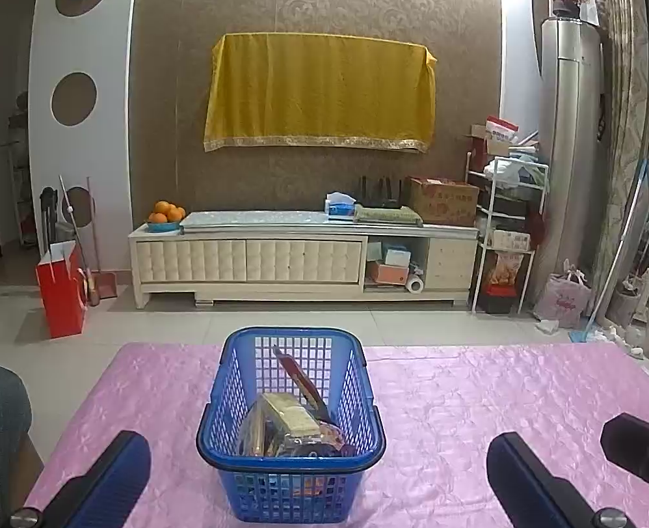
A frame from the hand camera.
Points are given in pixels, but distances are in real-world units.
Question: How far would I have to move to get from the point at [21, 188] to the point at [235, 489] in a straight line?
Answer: Roughly 337.7 cm in a straight line.

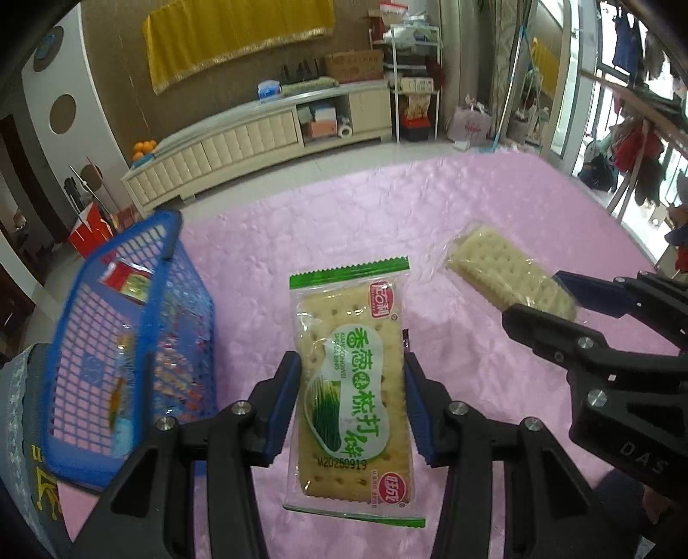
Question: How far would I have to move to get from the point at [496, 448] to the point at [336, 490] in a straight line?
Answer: Roughly 6.6 cm in a straight line.

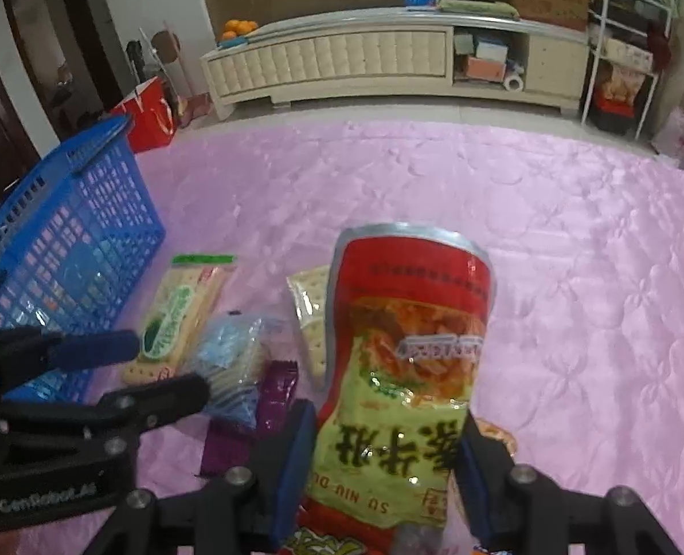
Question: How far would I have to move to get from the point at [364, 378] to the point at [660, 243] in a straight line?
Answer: Roughly 30.1 cm in a straight line.

